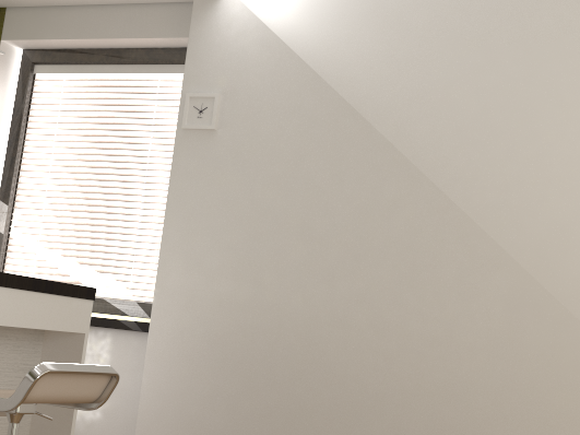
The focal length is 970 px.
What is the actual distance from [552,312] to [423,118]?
3.35 feet

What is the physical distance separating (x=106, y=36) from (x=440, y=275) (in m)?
2.27

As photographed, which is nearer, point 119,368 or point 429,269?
point 429,269

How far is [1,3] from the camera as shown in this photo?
5.38 meters

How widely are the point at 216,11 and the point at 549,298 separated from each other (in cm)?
215

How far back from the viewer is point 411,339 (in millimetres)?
4181

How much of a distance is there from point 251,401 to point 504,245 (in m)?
1.33

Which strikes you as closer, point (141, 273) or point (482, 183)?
point (482, 183)

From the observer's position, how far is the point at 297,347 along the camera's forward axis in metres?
4.37

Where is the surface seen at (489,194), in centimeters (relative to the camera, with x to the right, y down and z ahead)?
(86, -10, 415)

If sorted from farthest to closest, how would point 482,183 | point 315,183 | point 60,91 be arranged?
point 60,91 > point 315,183 > point 482,183

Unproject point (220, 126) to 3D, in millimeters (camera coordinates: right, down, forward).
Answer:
(-338, -443, 4697)

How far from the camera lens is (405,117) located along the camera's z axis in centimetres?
435

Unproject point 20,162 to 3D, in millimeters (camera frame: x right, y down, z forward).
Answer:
(-1517, -312, 5489)

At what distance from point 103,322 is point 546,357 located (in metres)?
2.15

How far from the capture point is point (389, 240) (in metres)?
4.29

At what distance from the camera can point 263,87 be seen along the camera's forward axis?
4645 mm

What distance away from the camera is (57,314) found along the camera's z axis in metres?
3.97

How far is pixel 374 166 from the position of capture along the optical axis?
14.3ft

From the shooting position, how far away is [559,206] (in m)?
4.03

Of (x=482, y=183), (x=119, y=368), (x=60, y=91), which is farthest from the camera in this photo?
(x=60, y=91)

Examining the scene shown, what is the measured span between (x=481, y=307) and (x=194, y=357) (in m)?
1.36
